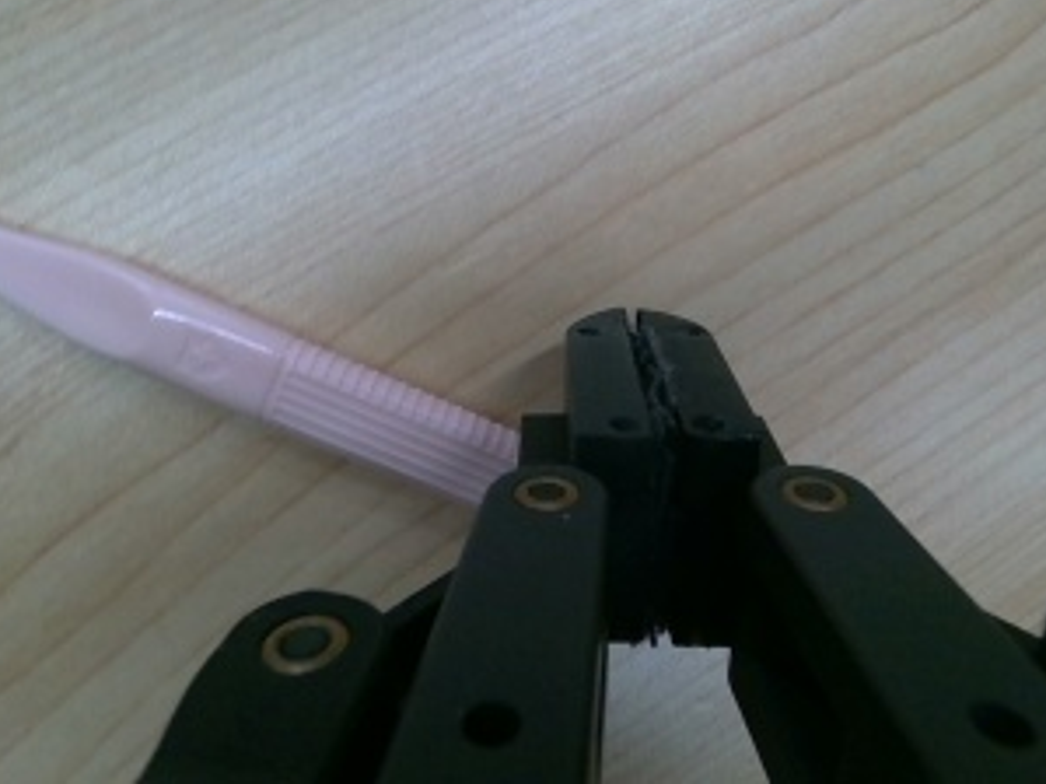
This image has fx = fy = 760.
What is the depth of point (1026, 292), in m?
0.124
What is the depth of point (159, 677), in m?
0.107
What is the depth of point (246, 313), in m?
0.104
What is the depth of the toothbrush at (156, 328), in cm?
10.4
